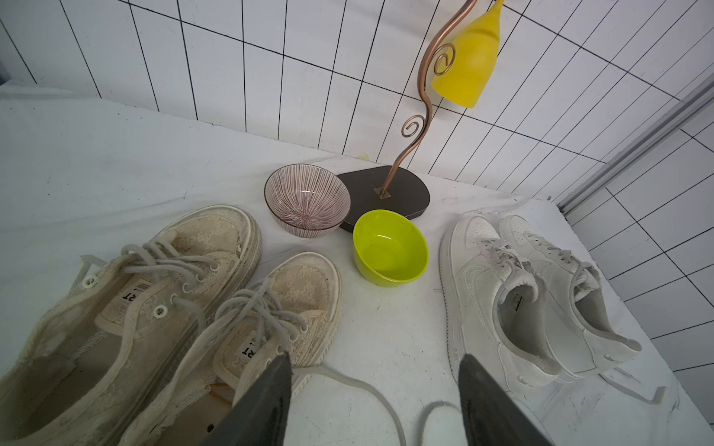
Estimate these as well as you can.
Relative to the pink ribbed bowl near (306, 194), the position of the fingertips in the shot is lower.
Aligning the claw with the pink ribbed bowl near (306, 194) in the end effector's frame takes 0.090 m to the left and 0.043 m down.
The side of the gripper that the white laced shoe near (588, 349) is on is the right.
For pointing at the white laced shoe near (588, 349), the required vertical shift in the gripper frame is down.
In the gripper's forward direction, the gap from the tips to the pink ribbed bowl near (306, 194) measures 0.288 m.
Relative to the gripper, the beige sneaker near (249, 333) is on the left.
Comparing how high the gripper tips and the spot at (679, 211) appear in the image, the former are lower.
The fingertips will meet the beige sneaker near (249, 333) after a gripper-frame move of 0.106 m to the left, 0.096 m down and 0.096 m forward.
